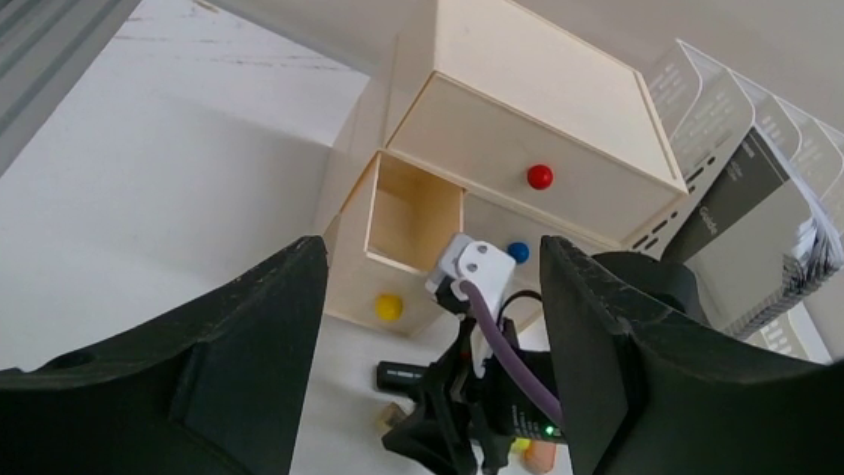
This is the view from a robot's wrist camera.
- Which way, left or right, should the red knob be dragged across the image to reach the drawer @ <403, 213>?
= left
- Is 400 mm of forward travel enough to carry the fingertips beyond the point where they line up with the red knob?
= Yes
